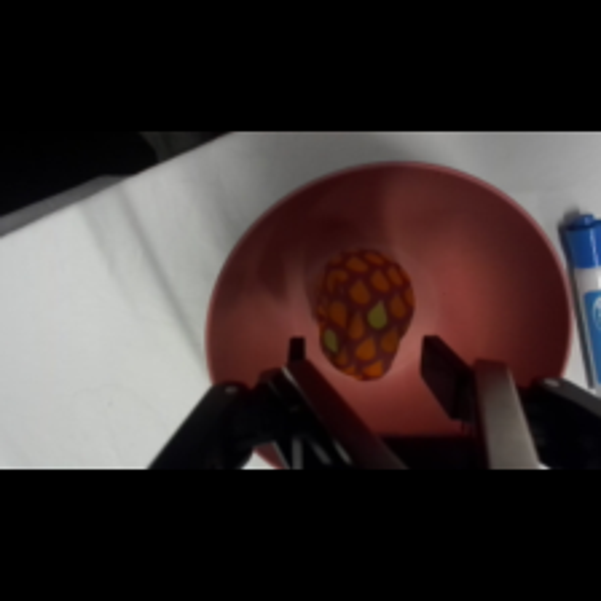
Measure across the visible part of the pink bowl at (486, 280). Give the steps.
Real span ≈ 16.0 cm
Edges: (238, 244), (567, 352)
Span in pixels = √((567 − 238)² + (352 − 244)²) = 346 px
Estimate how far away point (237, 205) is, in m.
0.197
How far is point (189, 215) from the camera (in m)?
0.200
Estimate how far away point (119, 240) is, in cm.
20.6
